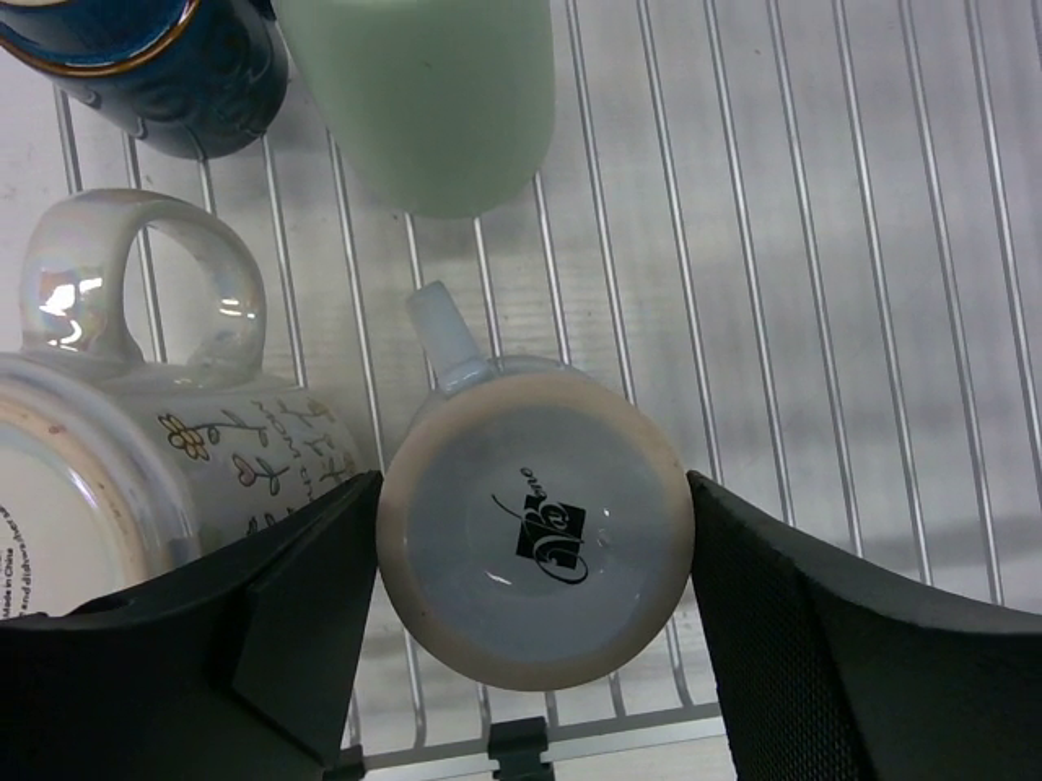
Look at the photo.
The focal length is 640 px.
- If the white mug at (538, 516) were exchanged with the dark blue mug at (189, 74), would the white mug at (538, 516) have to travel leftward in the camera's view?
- yes
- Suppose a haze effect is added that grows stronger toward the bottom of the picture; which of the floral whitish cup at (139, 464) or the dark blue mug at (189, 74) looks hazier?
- the floral whitish cup
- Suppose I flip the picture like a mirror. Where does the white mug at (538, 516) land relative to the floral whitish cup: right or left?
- left
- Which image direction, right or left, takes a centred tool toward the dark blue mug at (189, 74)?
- left
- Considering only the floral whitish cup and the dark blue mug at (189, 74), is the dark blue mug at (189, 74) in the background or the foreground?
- the background
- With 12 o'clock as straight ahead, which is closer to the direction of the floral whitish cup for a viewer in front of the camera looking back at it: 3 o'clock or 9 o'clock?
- 3 o'clock
